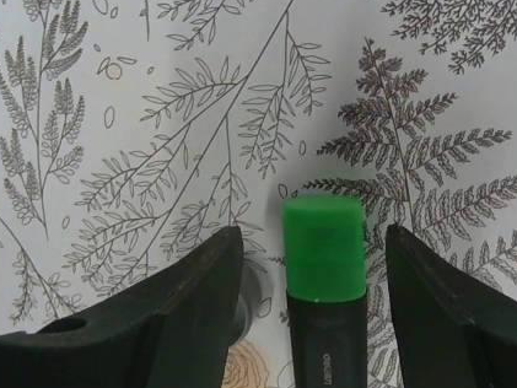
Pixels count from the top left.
What lateral offset do the fingertips have to make up to be aligned with the marker at column 327, row 367?
Answer: Right by 5mm
What distance separates the marker at column 327, row 367 from the camera?
[A] 508mm [B] 94mm [C] 289mm [D] 165mm
Answer: [D]
